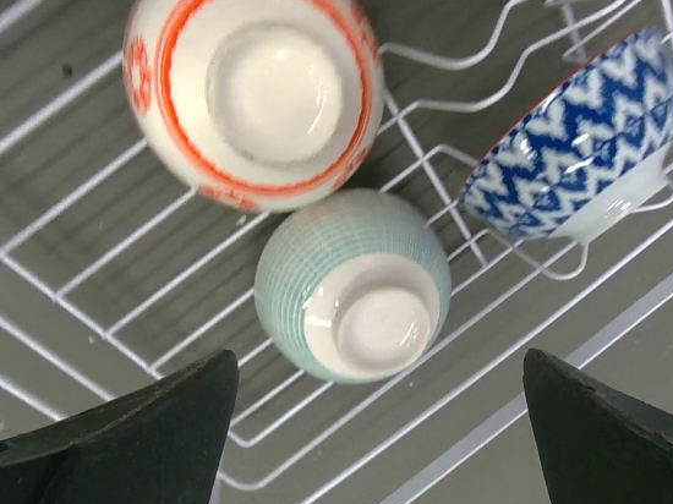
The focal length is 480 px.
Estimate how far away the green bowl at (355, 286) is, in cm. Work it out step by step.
True size ≈ 9.9 cm
Edge pixels: (267, 333), (441, 246)
Size in the image = √((441 - 267)² + (333 - 246)²) = 195 px
Depth = focal length × true size / size in the image = 480 × 9.9 / 195 = 24.4 cm
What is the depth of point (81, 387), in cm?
27.4
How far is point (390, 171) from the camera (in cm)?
26.5
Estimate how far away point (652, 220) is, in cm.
36.6
